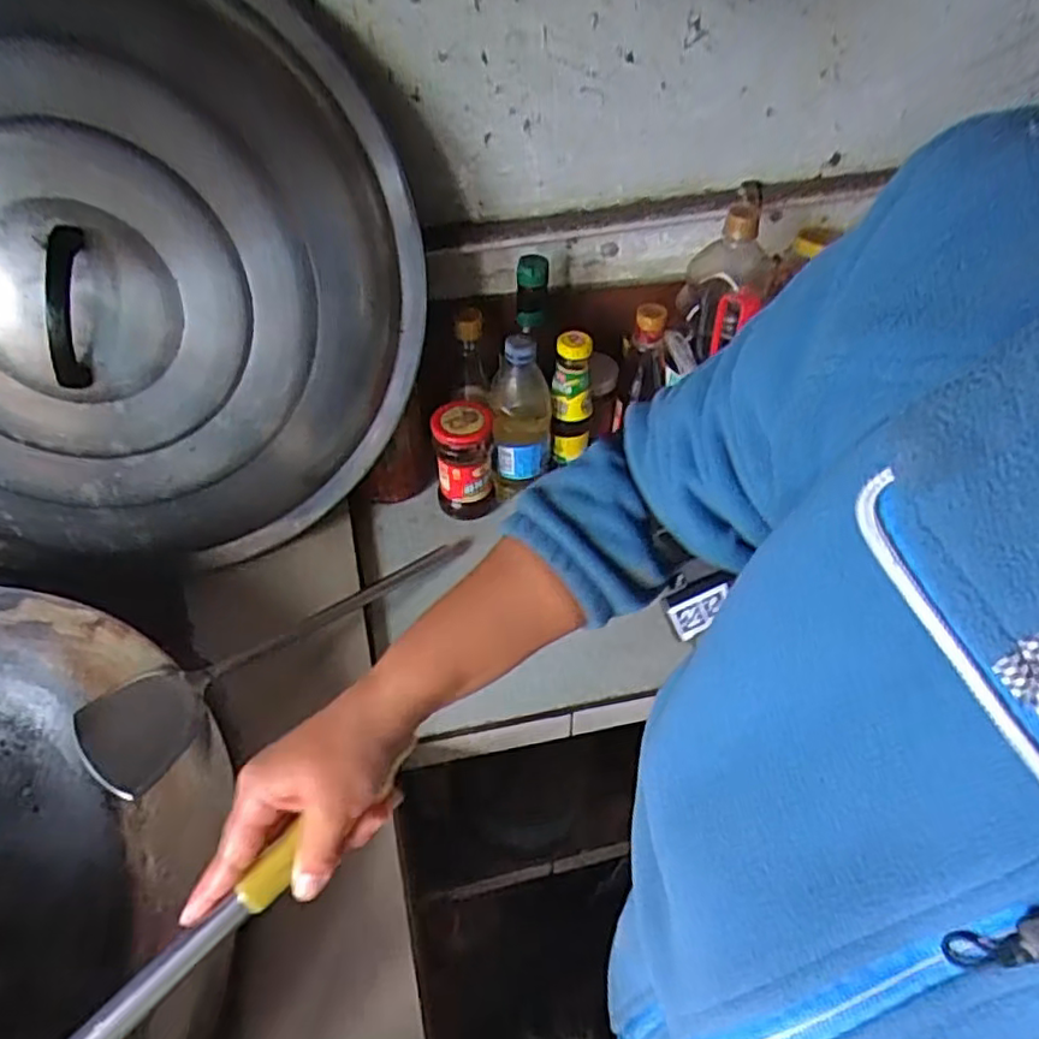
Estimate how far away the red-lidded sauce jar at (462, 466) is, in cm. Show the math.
Edges: (460, 399), (464, 519)
Actual size ≈ 13.1 cm
Size in pixels = √((464 - 460)² + (519 - 399)²) = 120 px
Focal length ≈ 740 px
Distance from the camera = focal length × actual size / size in pixels = 740 × 13.1 / 120 = 80.8 cm
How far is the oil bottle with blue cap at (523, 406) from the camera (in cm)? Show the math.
Edges: (513, 334), (525, 487)
Actual size ≈ 16.7 cm
Size in pixels = √((525 - 513)² + (487 - 334)²) = 153 px
Distance from the camera = focal length × actual size / size in pixels = 740 × 16.7 / 153 = 80.8 cm
